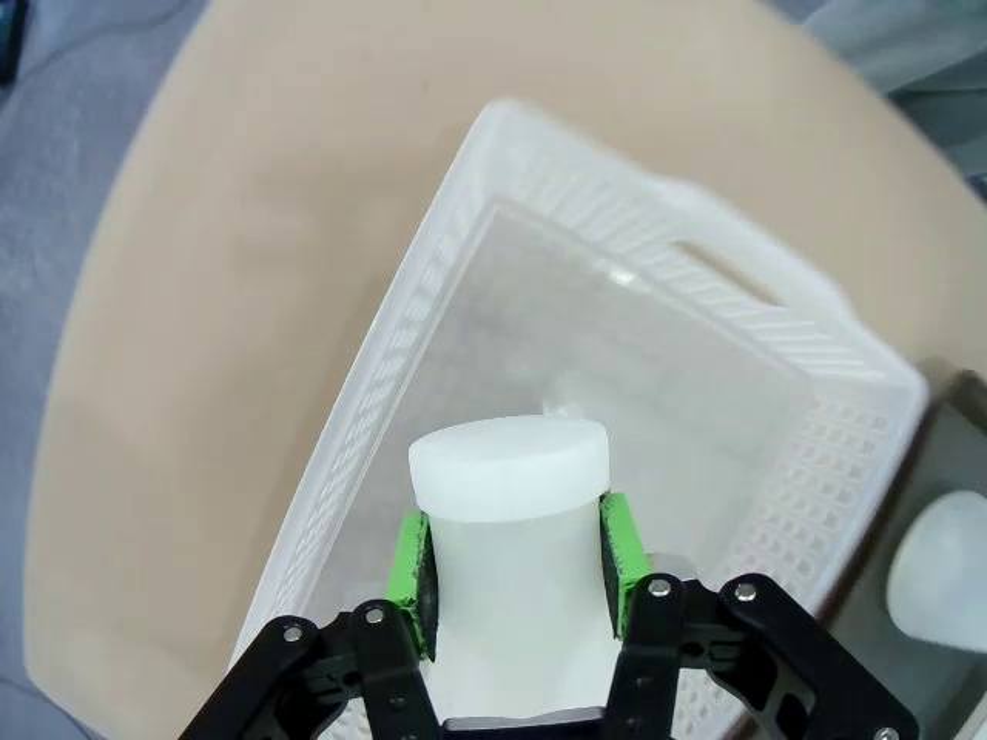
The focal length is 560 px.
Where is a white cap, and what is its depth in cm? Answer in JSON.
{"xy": [512, 469], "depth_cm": 11.7}
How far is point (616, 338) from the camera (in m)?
0.247
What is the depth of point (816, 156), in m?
0.240
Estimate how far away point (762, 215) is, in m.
0.243
